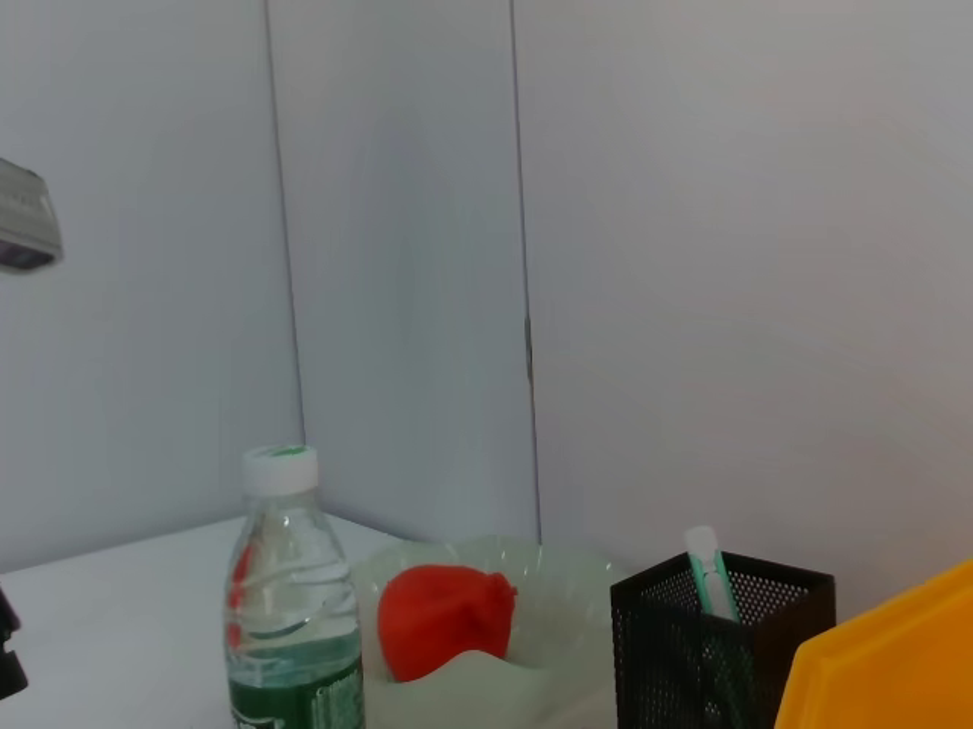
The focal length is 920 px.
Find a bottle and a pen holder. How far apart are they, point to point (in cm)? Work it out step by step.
Bottle: at (291, 637), depth ≈ 40.4 cm
Pen holder: at (716, 652), depth ≈ 37.3 cm
Offset in the image plane ≈ 17.8 cm
Depth offset = 40.4 - 37.3 = 3.1 cm
Total distance = sqrt(offset in the image plane^2 + depth offset^2) = sqrt(17.8^2 + 3.1^2) = 18.1 cm
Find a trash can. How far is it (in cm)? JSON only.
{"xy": [896, 652], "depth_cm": 33.4}
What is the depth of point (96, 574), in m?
0.809
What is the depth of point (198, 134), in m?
0.913
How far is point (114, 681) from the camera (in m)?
0.597
